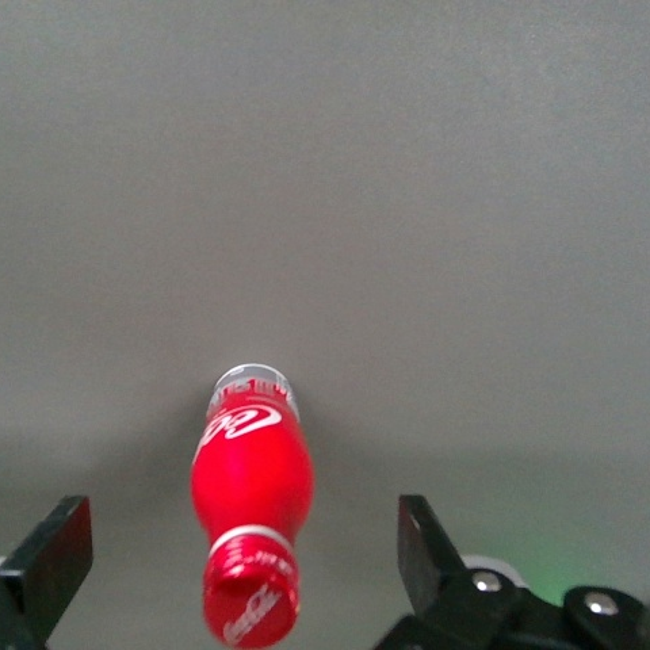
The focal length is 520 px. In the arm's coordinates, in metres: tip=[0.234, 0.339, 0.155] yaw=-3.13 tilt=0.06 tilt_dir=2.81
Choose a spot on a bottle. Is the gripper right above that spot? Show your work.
Bottle: pixel (252, 477)
Where the gripper would land: (239, 452)
Gap right in the picture ≈ 0.004 m
Gap up in the picture ≈ -0.005 m
Picture right, in the arm's axes = (cos(yaw), sin(yaw)) = (cos(-3.13), sin(-3.13)) = (-1.000, -0.012)
Picture up, in the arm's axes = (-sin(yaw), cos(yaw)) = (0.012, -1.000)
Move = gap right × picture right + gap up × picture up = 0.004 × (-1.000, -0.012) + (-0.005) × (0.012, -1.000) = (-0.004, 0.005) m
Goal = tip + move = (0.234, 0.339) + (-0.004, 0.005) = (0.230, 0.344) m
Length of the move = √((-0.004)² + 0.005²) = 0.006 m
Lined up (within 0.02 m)? 0.006 < 0.02, so yes
